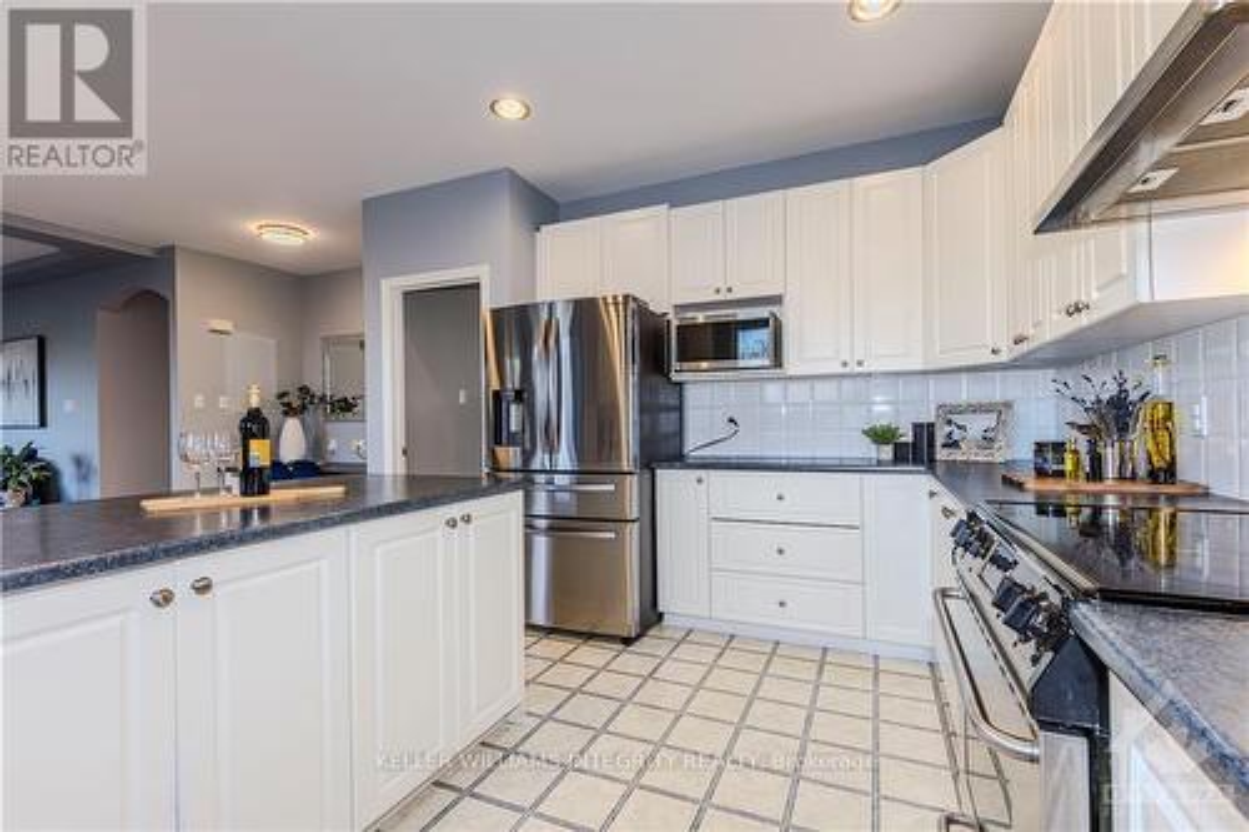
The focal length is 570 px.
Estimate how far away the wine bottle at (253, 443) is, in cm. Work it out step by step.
Edges: (251, 391), (252, 496)
Physical size ≈ 30.6 cm
Size in the image = √((252 - 251)² + (496 - 391)²) = 105 px
Depth = focal length × physical size / size in the image = 570 × 30.6 / 105 = 166.1 cm
